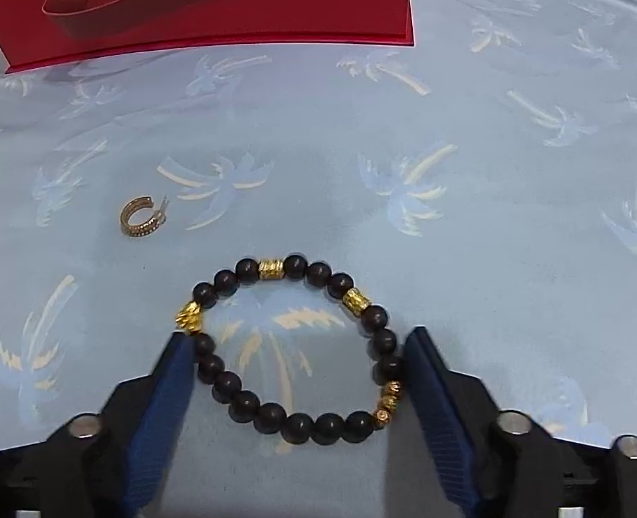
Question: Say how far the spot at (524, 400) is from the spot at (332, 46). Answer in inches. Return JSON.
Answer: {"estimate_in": 8}

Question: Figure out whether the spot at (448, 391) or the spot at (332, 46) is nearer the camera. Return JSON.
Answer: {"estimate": "spot at (448, 391)"}

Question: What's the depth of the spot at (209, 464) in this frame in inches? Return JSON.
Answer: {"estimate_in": 4}

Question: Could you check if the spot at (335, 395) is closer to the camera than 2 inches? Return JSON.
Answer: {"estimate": false}

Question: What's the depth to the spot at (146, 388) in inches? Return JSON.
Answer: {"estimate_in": 3}

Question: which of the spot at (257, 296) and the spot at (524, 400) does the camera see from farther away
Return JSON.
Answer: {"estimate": "spot at (257, 296)"}

